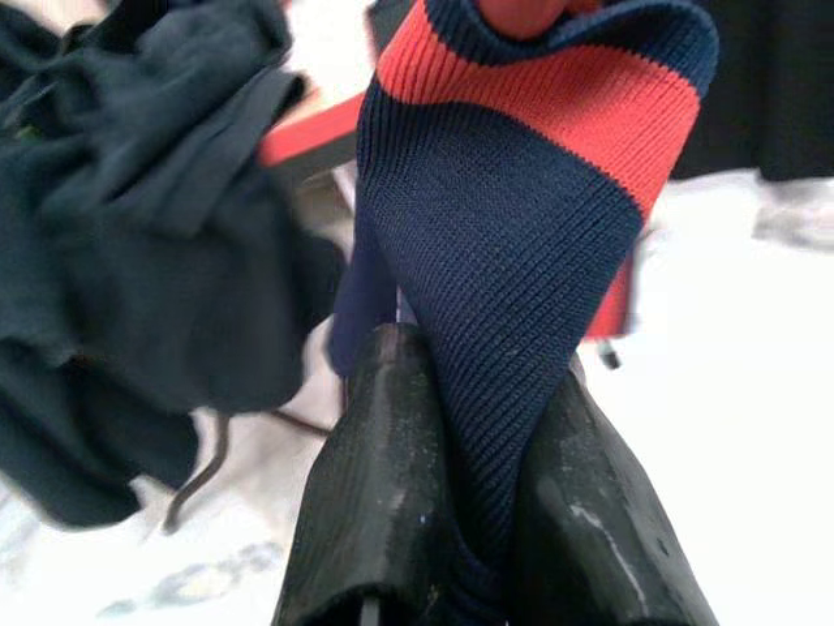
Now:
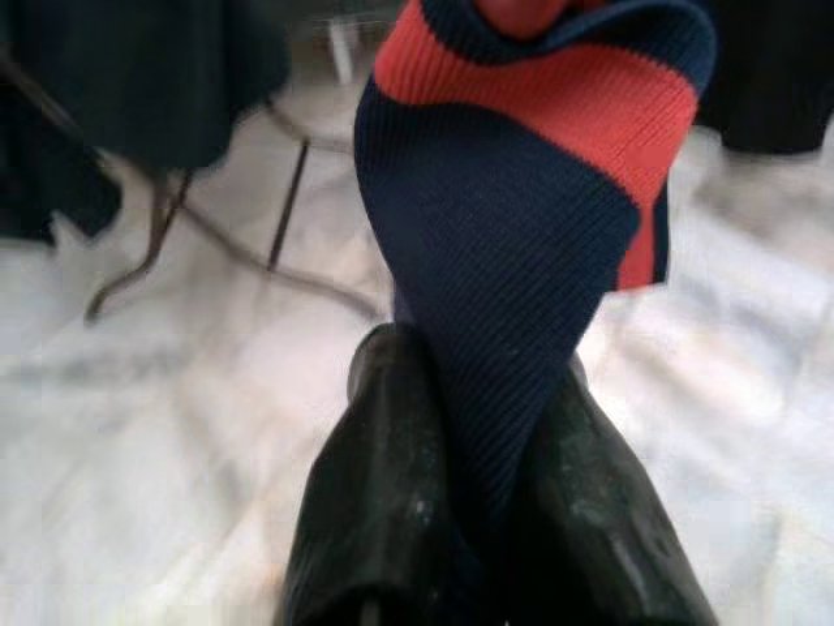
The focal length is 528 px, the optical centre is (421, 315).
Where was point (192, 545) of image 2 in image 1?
out of view
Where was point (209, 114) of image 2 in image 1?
[285, 344]
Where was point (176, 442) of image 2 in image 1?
out of view
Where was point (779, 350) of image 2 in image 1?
out of view
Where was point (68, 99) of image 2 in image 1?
[132, 375]
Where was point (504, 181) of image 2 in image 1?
on the gripper
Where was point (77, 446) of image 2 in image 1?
out of view
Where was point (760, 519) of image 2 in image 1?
out of view
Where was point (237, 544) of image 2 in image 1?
out of view
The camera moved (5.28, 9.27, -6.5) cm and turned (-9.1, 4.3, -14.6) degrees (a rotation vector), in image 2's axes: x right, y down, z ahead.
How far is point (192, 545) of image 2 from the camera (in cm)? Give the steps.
Same point in image 1: out of view, so can't triangulate
Depth: about 77.1 cm
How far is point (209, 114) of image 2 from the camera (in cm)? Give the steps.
Same point in image 1: (285, 344)
Lens distortion: small
With the camera's turn undone = (285, 344) rotated by (9.1, -4.3, 14.6) degrees = (248, 219)
Shift in y = 219 - 114 = 105 px
Pixels from centre = 219 - 315 = -96 px
Depth = (focal length * move down - pixels from centre * move ahead) / shift = (528 * 9.27 - (-96) * (-6.5)) / 105 = (4894.56 - 624) / 105 = 4270.56 / 105 = 40.7 cm
